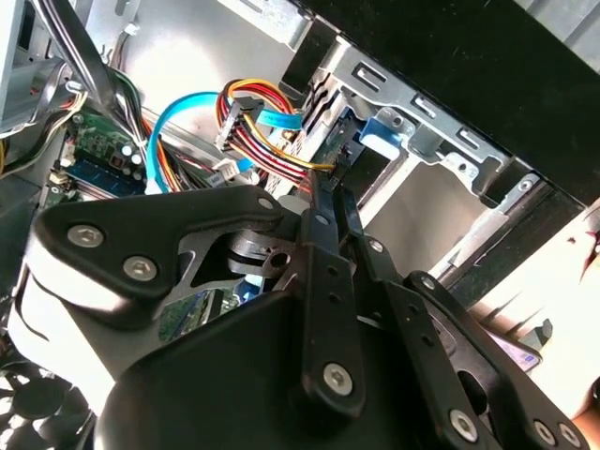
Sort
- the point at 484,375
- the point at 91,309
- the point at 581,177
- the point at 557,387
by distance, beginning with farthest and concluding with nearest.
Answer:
the point at 557,387
the point at 581,177
the point at 484,375
the point at 91,309

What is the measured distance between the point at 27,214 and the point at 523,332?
53.5 centimetres

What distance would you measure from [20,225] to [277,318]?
34.7 centimetres

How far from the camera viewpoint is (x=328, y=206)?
136 millimetres

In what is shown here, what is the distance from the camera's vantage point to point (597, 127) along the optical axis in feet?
0.43

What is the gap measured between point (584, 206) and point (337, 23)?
0.12m

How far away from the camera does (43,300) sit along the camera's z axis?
0.236 feet

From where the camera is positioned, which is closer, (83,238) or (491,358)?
(83,238)

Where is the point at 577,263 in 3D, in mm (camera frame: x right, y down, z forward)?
(267, 40, 352)

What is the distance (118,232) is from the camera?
3.03 inches

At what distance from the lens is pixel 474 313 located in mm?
414

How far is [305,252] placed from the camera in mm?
99

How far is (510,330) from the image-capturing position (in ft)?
1.41

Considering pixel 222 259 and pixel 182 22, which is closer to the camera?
pixel 222 259

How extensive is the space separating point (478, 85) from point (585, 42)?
0.23m

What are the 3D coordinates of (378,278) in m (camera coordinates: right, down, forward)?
(0.023, 0.016, 0.106)

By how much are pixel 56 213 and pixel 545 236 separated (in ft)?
0.56

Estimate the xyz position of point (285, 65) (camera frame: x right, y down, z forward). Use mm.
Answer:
(-10, -122, 286)

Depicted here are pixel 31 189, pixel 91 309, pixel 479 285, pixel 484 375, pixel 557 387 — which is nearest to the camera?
pixel 91 309

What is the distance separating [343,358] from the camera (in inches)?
2.72

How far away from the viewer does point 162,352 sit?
0.06 meters

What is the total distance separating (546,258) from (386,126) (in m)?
0.32
